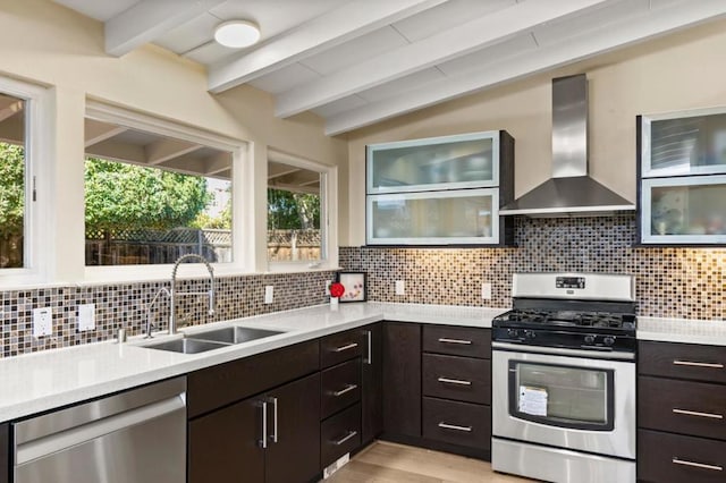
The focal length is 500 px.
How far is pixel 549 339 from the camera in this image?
2.82 m

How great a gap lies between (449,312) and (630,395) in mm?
1170

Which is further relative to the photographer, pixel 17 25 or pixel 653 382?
pixel 653 382

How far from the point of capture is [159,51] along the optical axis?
8.39 ft

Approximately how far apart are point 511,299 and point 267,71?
222cm

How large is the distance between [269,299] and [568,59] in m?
2.40

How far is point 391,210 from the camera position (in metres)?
3.71

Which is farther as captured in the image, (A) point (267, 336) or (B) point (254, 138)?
(B) point (254, 138)

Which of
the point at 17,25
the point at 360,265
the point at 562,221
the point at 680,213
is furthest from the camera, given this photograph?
the point at 360,265

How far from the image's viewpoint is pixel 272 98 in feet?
11.1

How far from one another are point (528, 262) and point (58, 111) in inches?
114

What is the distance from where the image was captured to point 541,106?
3.51m

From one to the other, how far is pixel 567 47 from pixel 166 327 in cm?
281

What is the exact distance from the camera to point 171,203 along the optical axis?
9.15 feet

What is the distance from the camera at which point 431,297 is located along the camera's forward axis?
3.84m

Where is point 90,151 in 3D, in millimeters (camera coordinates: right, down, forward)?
(-1291, -427, 2363)

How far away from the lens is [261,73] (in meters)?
2.70

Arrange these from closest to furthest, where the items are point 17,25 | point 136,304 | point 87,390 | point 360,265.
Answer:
point 87,390 → point 17,25 → point 136,304 → point 360,265

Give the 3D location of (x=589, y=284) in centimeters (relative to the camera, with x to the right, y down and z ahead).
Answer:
(147, 28, 324)

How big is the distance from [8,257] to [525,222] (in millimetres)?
3000

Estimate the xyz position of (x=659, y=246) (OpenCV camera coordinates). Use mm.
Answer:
(1705, 29, 2871)

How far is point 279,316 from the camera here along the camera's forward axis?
125 inches
